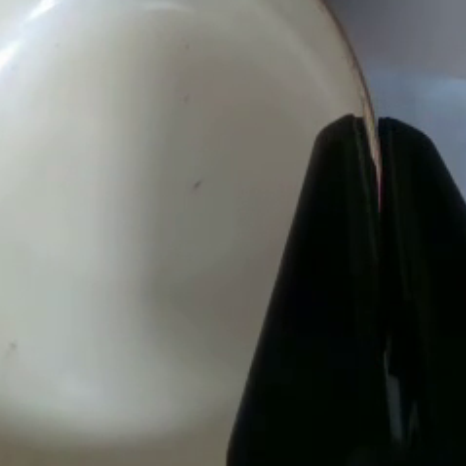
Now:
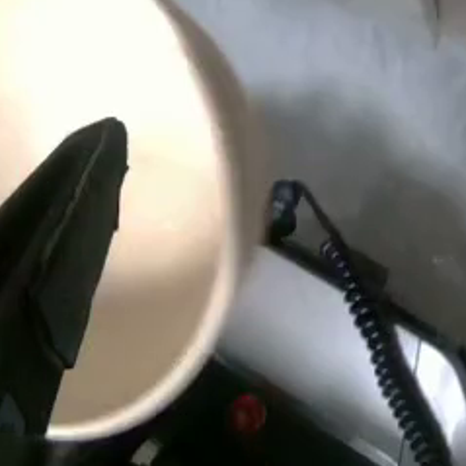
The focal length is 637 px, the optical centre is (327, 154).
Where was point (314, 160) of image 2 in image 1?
hidden
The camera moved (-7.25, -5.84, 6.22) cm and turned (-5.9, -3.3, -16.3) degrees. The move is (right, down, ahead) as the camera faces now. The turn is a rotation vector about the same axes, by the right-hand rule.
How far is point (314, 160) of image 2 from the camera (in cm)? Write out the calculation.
In image 1: hidden, so can't triangulate
Depth by eye: about 73.2 cm
